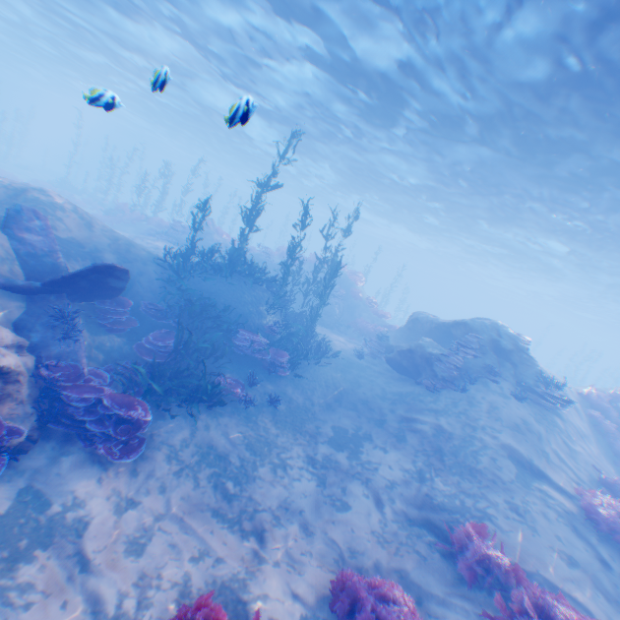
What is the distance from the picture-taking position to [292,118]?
75.2 feet

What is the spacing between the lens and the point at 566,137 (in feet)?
42.2

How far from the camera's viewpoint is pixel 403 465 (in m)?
9.42

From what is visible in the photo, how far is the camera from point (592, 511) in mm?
8460

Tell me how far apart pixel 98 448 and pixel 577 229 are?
2790 centimetres

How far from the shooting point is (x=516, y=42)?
972cm

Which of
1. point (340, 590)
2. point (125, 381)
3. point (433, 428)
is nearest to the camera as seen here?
point (340, 590)

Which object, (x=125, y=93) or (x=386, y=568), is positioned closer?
(x=386, y=568)

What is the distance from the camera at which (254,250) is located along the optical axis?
1102 inches

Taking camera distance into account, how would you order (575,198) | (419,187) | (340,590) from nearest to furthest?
1. (340,590)
2. (575,198)
3. (419,187)

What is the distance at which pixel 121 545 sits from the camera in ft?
18.8

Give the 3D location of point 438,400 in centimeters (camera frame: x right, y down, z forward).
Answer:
(487, 340, 1192)

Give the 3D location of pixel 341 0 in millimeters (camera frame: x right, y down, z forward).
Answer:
(1086, -10792, 10935)

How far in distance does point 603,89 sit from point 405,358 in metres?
11.5

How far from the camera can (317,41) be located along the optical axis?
534 inches

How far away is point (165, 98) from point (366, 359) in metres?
33.1

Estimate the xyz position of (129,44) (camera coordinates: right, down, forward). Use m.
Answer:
(-12.78, -18.79, 22.28)

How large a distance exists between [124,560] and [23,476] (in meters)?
2.42

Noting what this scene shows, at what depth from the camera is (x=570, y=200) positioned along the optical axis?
17676 millimetres

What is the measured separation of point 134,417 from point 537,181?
70.4 ft

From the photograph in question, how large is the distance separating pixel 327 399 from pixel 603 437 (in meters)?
13.0

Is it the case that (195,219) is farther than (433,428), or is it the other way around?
(195,219)

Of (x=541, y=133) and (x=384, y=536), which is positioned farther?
(x=541, y=133)
